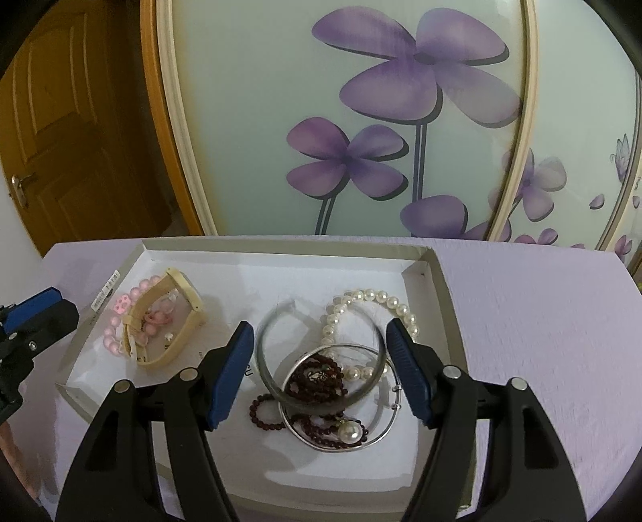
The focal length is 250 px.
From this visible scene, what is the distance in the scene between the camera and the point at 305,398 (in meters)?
0.125

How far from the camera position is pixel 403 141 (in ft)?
1.540

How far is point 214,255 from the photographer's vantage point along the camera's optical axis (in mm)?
220

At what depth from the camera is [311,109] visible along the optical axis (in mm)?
439

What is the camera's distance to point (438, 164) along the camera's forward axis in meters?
0.491

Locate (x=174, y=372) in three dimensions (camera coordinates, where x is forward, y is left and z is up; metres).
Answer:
(0.143, 0.105, -0.080)

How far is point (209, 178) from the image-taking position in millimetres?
564

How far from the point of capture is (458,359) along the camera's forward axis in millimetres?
123

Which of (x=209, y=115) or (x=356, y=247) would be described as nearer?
(x=356, y=247)

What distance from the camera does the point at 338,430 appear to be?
0.115 metres

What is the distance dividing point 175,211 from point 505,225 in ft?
7.327

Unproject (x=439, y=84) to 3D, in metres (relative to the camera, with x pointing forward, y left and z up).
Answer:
(0.366, -0.243, 0.359)

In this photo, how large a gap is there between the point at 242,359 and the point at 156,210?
1.948m

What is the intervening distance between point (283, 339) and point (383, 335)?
0.069 meters

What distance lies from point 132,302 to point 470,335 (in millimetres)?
291

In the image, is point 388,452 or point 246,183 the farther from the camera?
point 246,183

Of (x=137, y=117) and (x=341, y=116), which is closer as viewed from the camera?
(x=341, y=116)

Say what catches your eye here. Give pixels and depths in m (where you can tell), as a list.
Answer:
- pearl bracelet (373, 296)
- lavender table (522, 321): 0.155 m
- shallow white cardboard tray (435, 277): 0.175 m
